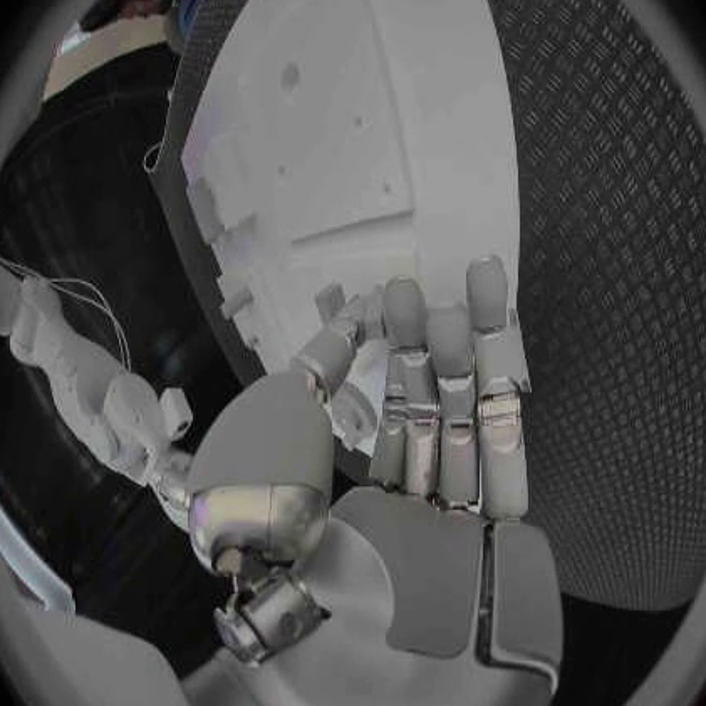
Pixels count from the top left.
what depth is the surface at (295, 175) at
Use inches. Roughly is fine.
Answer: Around 5in.
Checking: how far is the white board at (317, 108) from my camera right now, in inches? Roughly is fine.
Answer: Around 4in.
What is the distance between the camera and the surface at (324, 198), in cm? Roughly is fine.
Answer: Around 12cm.
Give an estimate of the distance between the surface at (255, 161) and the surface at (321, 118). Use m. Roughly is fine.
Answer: Around 0.08m.
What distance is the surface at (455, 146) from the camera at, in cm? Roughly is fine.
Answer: Around 8cm.
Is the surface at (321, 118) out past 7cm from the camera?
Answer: Yes.
